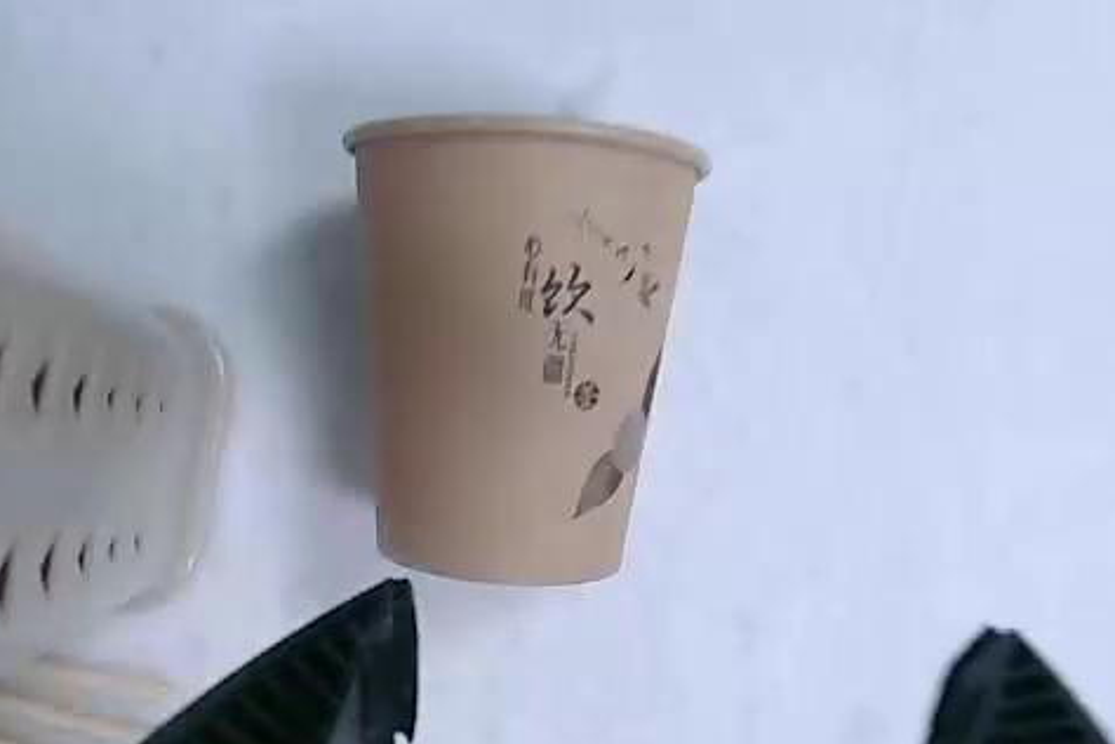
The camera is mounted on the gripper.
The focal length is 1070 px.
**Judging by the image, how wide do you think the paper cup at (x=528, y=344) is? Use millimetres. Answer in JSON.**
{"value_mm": 58}

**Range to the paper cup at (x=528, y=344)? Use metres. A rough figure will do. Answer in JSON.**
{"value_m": 0.20}

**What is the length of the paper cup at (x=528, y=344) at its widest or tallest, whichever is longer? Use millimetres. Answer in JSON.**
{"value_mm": 85}

